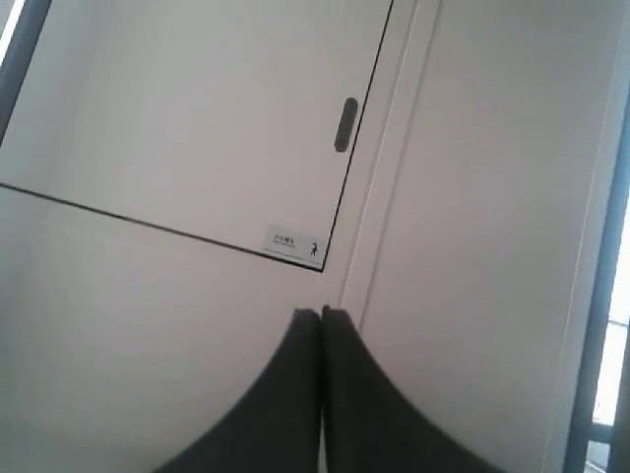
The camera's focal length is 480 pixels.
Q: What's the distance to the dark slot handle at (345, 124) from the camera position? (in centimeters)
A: About 109.2 cm from the camera.
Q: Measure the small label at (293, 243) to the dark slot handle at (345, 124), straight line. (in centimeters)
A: I'd say 29.3 cm.
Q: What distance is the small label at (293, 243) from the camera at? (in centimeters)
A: The camera is 104.8 cm from the small label at (293, 243).
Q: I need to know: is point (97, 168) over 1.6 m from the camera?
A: Nope
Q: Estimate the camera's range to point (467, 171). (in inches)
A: Roughly 44.1 in from the viewpoint.
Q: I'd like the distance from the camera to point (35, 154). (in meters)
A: It's roughly 0.998 m from the lens.
